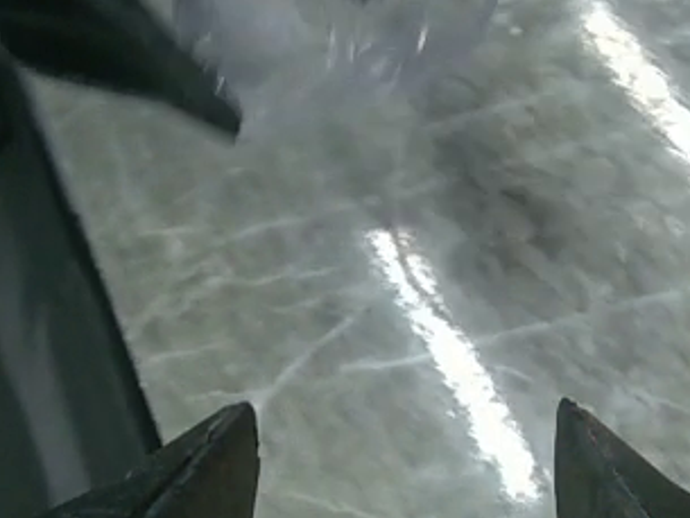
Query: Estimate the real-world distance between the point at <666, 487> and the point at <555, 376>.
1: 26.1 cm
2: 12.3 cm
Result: 1
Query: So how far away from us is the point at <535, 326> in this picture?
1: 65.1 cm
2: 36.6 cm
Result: 2
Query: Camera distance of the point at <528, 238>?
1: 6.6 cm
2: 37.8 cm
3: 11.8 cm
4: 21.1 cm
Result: 2
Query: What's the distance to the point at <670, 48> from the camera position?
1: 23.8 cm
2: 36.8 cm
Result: 2
